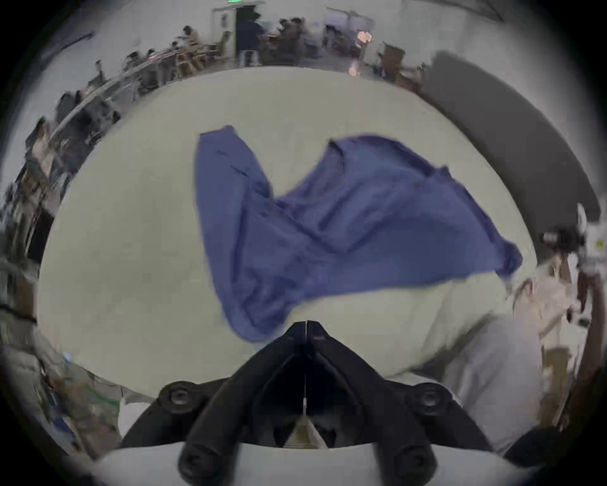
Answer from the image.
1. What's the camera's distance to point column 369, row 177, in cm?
30.7 cm
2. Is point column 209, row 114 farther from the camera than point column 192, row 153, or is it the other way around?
point column 209, row 114
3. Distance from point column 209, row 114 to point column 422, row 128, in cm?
71.4 cm
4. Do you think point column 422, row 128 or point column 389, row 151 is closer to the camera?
point column 389, row 151
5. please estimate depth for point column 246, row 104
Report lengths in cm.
41.7 cm
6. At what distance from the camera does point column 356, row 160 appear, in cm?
32.1 cm
